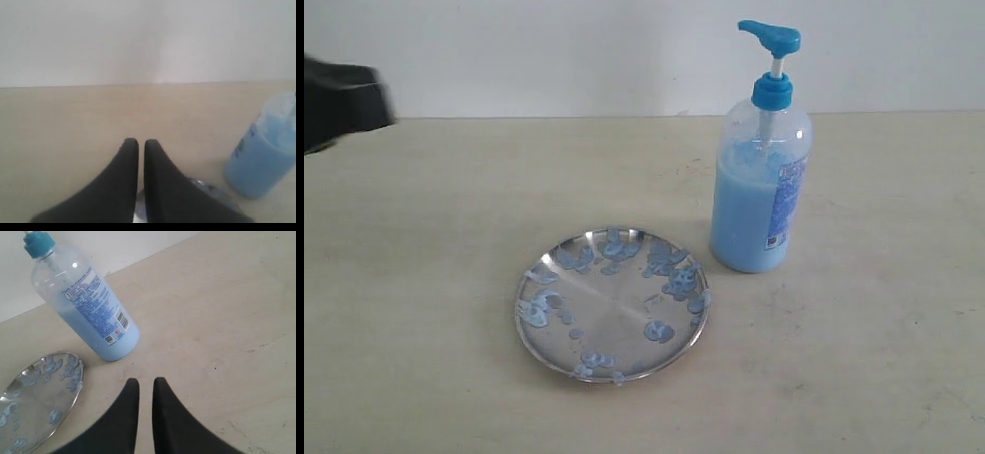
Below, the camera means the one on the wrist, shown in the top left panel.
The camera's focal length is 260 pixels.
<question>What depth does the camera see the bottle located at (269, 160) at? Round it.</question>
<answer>about 35 centimetres</answer>
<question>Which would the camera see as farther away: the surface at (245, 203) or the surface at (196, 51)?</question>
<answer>the surface at (196, 51)</answer>
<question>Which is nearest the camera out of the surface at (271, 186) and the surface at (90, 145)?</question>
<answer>the surface at (271, 186)</answer>
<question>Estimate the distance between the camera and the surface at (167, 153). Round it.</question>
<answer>about 49 centimetres</answer>
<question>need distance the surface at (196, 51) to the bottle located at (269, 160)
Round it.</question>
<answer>about 34 centimetres</answer>
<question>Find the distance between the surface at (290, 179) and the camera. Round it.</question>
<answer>about 48 centimetres</answer>
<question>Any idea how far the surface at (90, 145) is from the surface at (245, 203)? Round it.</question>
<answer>about 28 centimetres</answer>
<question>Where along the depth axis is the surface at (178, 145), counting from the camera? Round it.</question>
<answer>about 51 centimetres</answer>
